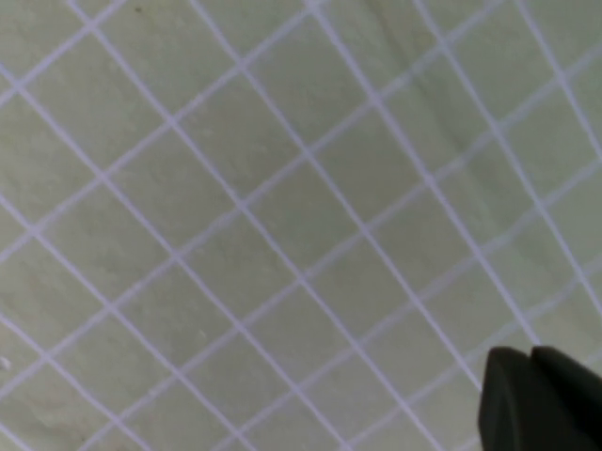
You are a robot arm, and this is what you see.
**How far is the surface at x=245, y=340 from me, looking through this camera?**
30.1 centimetres

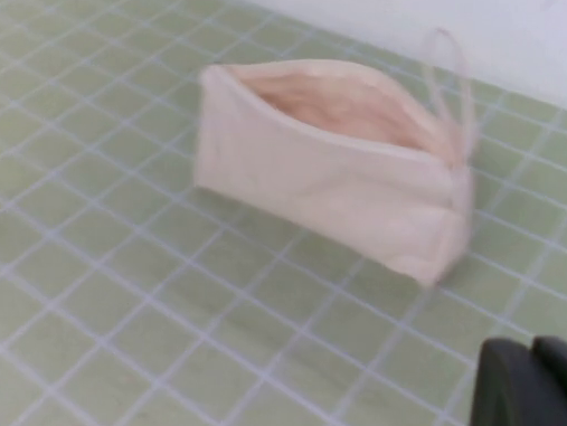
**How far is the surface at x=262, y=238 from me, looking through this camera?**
47.5 centimetres

